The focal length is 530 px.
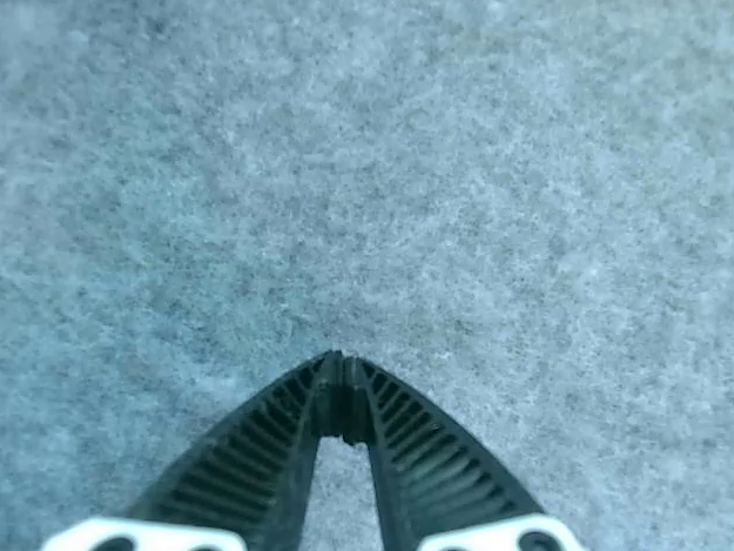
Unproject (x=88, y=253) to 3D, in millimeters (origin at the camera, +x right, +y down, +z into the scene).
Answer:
(-70, -6, 136)

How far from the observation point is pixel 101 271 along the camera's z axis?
136 mm

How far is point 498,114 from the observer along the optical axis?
15.1cm

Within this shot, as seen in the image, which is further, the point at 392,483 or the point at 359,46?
the point at 359,46

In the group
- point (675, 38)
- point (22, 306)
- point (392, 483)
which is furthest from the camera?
point (675, 38)

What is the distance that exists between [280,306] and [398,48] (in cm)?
8.0

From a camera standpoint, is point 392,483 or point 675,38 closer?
point 392,483

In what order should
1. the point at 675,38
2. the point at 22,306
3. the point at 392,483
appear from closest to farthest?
the point at 392,483 → the point at 22,306 → the point at 675,38

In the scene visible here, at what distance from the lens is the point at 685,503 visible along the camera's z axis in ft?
0.463

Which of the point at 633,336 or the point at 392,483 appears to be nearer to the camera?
the point at 392,483

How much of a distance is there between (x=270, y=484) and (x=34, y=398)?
7.8 cm

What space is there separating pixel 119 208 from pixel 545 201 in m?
0.115

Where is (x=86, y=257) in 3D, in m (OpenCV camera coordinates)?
(-0.071, -0.004, 0.136)

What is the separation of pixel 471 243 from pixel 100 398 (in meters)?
0.103

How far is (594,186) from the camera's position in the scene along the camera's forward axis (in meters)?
0.151

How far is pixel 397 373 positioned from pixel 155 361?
0.200 feet

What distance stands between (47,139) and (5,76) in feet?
0.068

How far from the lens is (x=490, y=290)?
0.472 feet

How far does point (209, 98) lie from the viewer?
5.67 inches

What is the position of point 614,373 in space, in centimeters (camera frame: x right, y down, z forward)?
(6.8, 2.7, 14.4)

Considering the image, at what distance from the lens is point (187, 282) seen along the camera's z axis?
0.138 m

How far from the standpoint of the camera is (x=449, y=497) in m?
0.085

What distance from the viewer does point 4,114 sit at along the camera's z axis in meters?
0.138
